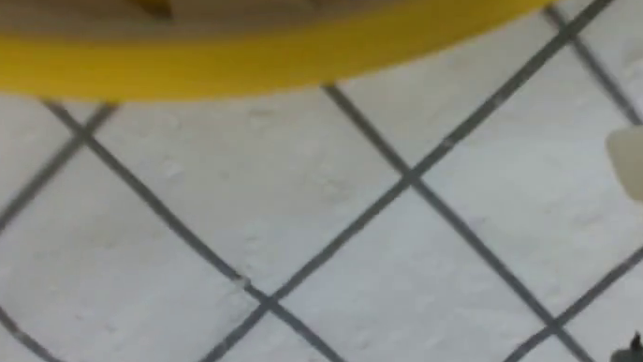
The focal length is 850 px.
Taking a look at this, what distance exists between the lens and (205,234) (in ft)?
0.607

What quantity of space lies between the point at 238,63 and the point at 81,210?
8.5 cm

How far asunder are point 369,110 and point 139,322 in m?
0.069

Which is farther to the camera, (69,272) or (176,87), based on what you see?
(69,272)

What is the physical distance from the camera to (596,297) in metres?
0.189

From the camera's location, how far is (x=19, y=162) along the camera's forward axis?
18.0 cm

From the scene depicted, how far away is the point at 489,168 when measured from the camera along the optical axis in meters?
0.180

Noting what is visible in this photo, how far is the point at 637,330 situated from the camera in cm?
19.2

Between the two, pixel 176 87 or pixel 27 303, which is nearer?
pixel 176 87

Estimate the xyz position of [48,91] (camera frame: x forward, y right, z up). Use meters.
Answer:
(0.114, -0.035, 0.011)

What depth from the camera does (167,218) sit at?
18.4 cm

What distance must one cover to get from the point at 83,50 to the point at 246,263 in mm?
85

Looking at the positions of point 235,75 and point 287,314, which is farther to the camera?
point 287,314

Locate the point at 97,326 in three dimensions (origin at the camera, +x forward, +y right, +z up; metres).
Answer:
(0.191, -0.048, -0.032)

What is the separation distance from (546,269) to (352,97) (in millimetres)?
59

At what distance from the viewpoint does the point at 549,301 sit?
0.622 ft

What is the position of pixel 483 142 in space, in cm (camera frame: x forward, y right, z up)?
(17.9, 3.4, 0.8)

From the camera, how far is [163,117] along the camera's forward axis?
177mm

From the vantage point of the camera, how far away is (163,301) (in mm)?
189

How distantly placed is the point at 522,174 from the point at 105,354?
100mm

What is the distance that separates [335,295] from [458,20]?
0.095m
